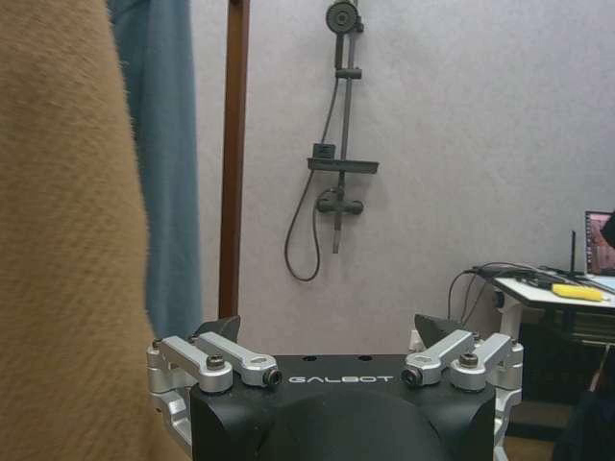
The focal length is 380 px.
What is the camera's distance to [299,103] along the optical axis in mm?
1560

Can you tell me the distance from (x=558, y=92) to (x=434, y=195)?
615mm

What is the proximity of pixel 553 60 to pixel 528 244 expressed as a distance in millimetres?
724

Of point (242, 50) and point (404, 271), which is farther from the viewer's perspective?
point (404, 271)

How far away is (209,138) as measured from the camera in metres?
1.609

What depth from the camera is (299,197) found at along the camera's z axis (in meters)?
1.602

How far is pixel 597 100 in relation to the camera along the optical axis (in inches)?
57.44

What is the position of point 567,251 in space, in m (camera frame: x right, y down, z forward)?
(1.053, 0.064, 1.530)

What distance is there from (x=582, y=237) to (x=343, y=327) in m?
1.047

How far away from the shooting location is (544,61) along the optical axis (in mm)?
1461

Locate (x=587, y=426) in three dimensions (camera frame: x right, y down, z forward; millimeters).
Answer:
(751, 518, 1013)

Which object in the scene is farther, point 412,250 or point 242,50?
point 412,250

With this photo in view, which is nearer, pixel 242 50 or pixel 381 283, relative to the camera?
pixel 242 50

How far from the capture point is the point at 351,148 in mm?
1563

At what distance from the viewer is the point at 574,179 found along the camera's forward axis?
1.498 meters

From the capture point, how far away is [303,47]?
153.5cm

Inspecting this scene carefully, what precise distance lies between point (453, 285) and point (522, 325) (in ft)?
1.013

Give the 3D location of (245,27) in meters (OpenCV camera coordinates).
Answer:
(-0.138, -0.448, 0.806)

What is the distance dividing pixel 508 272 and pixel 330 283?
691 millimetres

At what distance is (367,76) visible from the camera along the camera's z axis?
60.08 inches

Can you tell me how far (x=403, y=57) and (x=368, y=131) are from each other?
0.319 metres
